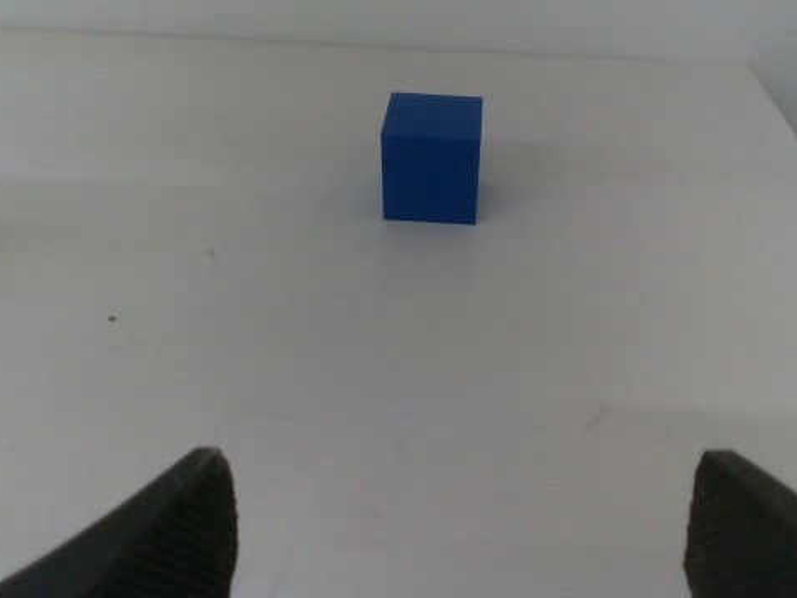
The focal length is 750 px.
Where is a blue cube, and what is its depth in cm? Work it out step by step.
Position in the image: (432, 125)
Edge pixels: (426, 221), (433, 95)
Apparent size = sqrt((433 - 426)^2 + (221 - 95)^2) = 126 px
Physical size: about 7.0 cm
Distance = focal length * physical size / apparent size = 750 * 7.0 / 126 = 41.7 cm
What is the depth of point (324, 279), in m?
0.38
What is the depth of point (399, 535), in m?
0.26
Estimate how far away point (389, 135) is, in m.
0.38
